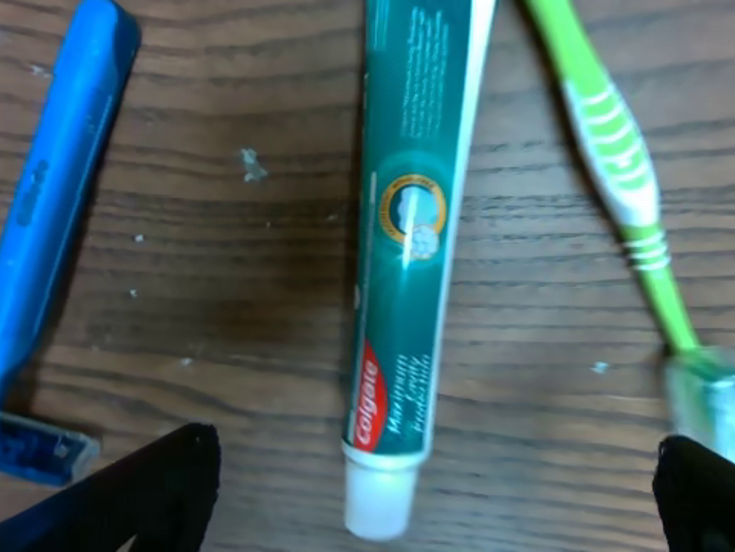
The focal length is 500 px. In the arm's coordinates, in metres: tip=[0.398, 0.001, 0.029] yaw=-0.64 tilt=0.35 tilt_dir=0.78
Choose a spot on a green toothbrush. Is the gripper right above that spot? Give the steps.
Green toothbrush: at (717, 396)
Spot straight below the gripper: (427, 416)
Gap right in the image ≈ 0.068 m
Gap up in the image ≈ 0.004 m
Image right, in the arm's axes = (cos(yaw), sin(yaw)) = (cos(-0.64), sin(-0.64)) = (0.802, -0.597)
Image up, in the arm's axes = (-sin(yaw), cos(yaw)) = (0.597, 0.802)
Move = gap right * image right + gap up * image up = 0.068 * (0.802, -0.597) + 0.004 * (0.597, 0.802) = (0.057, -0.037) m
Goal = tip + move = (0.398, 0.001) + (0.057, -0.037) = (0.455, -0.036) m
Length of the move = sqrt(0.057^2 + (-0.037)^2) = 0.068 m
Lined up (within 0.02 m)? 0.068 >= 0.02, so no
